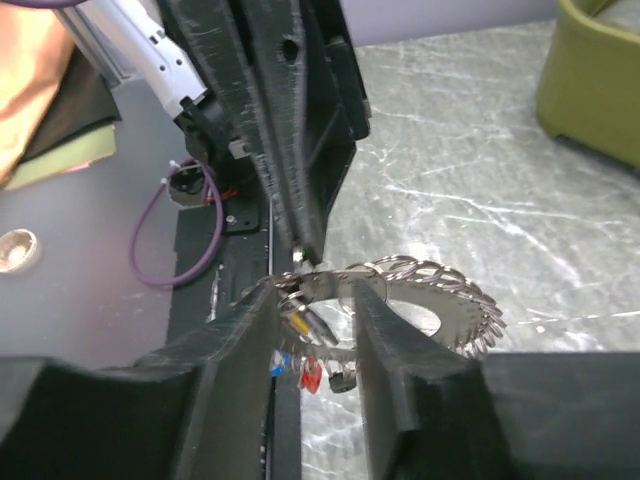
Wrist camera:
Q1. What's the distance to the spot at pixel 203,296 from the camera position? Roughly is fine.
A1. 47cm.

Q2. I'd like the distance from the camera to the spot at pixel 395,348. Roughly is fine.
A2. 8cm.

Q3. Tell me how far it is between the spot at pixel 120,56 and the spot at pixel 395,348. Roughly is fine.
A3. 79cm.

Q4. How far apart are the spot at pixel 203,296 and the spot at pixel 88,284 in real space, point to point? Roughly is fine.
A4. 16cm.

Q5. How far away does the spot at pixel 88,284 sit from the point where this was shot? Roughly is fine.
A5. 50cm.

